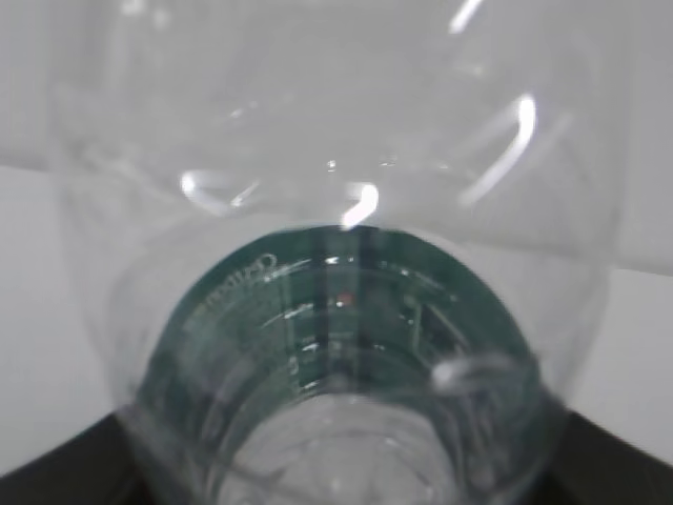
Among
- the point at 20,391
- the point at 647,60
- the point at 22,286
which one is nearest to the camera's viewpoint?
the point at 20,391

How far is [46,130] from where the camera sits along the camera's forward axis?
0.402 meters

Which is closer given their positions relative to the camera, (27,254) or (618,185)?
(27,254)

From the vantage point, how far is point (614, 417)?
255 mm

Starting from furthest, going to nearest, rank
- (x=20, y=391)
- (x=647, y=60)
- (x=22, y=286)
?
1. (x=647, y=60)
2. (x=22, y=286)
3. (x=20, y=391)

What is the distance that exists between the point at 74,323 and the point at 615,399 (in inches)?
10.96

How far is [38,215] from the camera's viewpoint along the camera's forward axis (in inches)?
13.59

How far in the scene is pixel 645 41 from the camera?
1.102 feet

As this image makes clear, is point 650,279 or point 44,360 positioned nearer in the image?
point 44,360

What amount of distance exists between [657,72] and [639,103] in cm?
2.2

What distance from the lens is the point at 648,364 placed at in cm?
29.2

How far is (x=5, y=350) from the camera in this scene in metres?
0.243

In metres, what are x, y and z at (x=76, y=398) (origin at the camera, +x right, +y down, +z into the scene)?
(-0.113, 0.071, 0.225)

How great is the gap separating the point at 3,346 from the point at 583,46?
37.5cm

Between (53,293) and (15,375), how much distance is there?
60 mm

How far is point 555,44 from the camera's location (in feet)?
1.117

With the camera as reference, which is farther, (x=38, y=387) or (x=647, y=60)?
(x=647, y=60)

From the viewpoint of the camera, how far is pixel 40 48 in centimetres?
37.7

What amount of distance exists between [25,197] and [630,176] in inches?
17.13

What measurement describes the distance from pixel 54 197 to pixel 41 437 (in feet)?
0.685

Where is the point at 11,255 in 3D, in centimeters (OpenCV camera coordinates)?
(-19.2, 1.3, 30.5)

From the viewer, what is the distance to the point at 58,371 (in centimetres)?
23.6

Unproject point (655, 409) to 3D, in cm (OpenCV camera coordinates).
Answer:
(16.0, 8.9, 26.3)
